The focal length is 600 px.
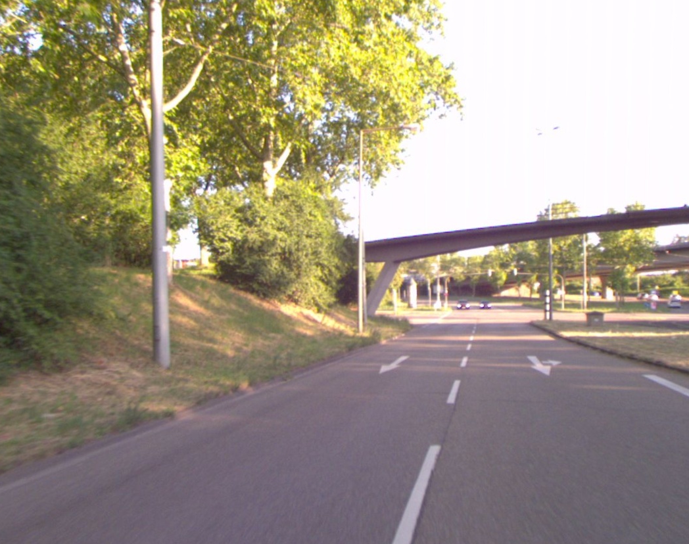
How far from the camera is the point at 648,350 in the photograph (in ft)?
51.4

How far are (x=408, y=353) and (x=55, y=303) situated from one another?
38.0 feet

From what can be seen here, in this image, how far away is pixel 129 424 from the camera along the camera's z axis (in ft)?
25.7

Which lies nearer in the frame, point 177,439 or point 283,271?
point 177,439

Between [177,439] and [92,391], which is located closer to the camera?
[177,439]

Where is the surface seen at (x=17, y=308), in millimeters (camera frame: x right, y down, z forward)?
(-5456, 643, 10326)

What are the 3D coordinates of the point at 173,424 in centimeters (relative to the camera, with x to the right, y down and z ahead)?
(-240, 217, 849)

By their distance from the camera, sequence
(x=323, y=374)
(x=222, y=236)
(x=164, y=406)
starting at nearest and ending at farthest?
(x=164, y=406) < (x=323, y=374) < (x=222, y=236)

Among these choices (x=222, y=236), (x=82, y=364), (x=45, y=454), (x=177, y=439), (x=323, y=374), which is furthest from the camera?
(x=222, y=236)

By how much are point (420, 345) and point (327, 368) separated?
7.60 m

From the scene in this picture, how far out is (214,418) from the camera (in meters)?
9.36

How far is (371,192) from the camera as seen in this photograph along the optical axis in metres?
40.4

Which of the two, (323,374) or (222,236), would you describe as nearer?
(323,374)

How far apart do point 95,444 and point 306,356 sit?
34.3 ft

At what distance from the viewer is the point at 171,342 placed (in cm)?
1547

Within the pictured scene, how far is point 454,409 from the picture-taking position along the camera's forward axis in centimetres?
912

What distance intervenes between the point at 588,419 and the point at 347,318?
26037mm

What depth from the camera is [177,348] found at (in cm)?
1505

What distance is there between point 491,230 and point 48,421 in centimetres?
3332

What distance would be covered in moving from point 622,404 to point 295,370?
7871mm

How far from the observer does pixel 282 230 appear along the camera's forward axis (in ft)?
90.6

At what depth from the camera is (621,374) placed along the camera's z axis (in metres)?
12.4

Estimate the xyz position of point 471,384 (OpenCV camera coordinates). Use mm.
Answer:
(2562, 2267, 11721)
